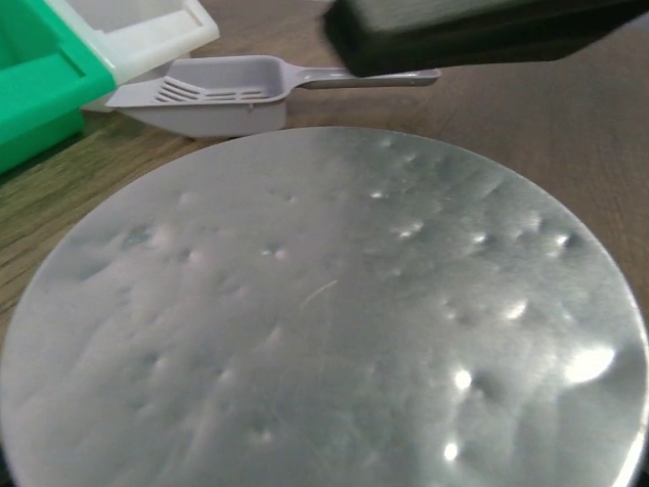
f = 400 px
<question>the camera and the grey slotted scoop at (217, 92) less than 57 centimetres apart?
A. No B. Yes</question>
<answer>B. Yes</answer>
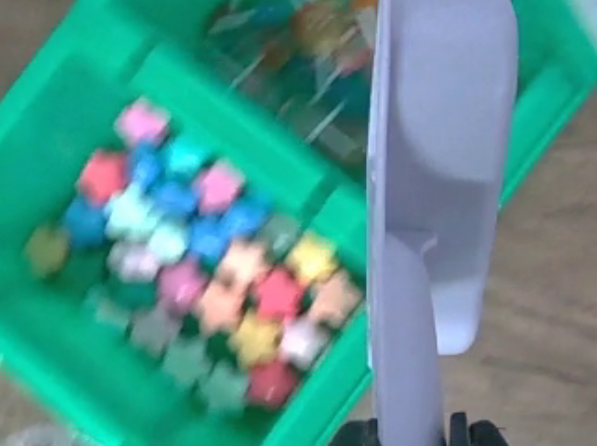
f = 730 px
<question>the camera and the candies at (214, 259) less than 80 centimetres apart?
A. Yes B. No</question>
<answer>A. Yes</answer>
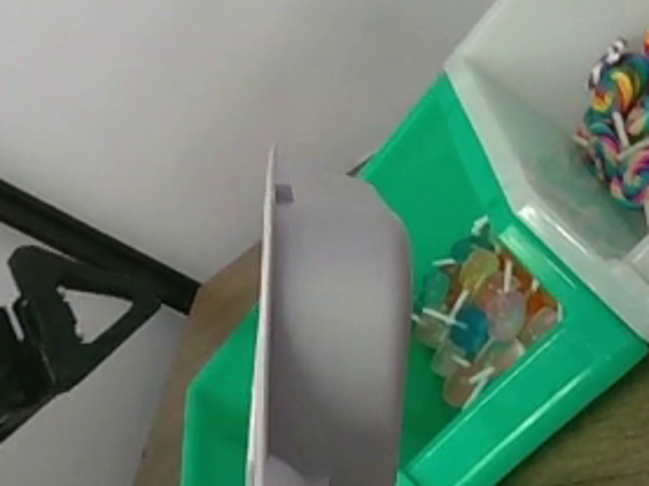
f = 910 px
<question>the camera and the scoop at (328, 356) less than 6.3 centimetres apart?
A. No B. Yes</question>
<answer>A. No</answer>
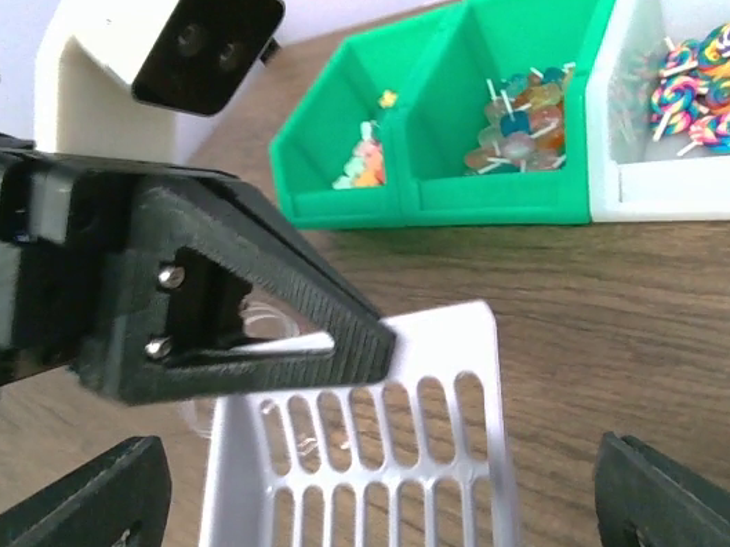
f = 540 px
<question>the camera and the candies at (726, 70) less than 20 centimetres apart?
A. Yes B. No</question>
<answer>B. No</answer>
